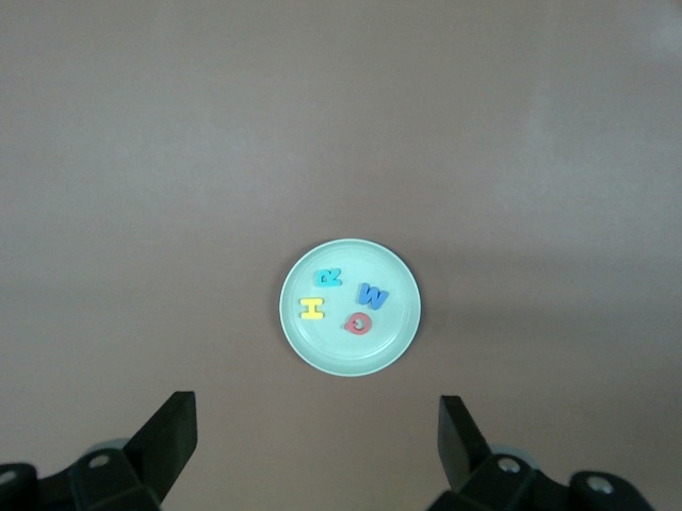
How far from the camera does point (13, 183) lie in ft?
1.913

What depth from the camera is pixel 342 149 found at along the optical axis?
22.97 inches

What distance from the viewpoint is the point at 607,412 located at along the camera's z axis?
0.637 metres

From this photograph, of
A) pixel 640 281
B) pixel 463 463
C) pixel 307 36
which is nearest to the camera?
pixel 463 463

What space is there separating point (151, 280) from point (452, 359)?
18.19 inches

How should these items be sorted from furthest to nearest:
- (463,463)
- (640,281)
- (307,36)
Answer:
(640,281), (307,36), (463,463)

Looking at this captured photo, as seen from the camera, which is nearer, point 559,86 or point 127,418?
point 559,86

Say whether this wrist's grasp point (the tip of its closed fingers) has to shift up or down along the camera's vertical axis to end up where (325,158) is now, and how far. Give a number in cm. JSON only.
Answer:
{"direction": "up", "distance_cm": 20.7}

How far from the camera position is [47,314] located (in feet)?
1.994

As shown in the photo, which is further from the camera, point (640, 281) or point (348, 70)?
point (640, 281)

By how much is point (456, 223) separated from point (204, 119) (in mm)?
387

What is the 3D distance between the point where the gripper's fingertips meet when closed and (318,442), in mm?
524

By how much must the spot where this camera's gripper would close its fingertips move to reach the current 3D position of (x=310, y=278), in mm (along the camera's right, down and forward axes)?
(-38, -36, 434)

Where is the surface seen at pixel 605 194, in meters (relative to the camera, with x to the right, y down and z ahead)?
(0.380, -0.096, 0.595)

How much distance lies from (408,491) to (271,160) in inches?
21.72

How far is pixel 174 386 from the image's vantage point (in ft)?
2.047

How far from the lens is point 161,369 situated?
621 mm

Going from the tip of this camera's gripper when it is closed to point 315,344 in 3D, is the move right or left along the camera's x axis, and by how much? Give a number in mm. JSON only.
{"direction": "left", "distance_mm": 32}

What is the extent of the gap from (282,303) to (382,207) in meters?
0.198

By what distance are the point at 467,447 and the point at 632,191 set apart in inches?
24.94

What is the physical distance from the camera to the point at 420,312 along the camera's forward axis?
2.011 ft

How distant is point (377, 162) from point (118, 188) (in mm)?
372

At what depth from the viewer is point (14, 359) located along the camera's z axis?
2.019ft

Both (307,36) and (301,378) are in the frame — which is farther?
(301,378)

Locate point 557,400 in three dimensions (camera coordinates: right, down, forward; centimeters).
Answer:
(33.0, 21.8, 63.4)

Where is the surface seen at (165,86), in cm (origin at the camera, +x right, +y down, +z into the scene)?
(-24.8, -24.1, 56.9)

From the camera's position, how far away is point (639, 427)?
64.1 centimetres
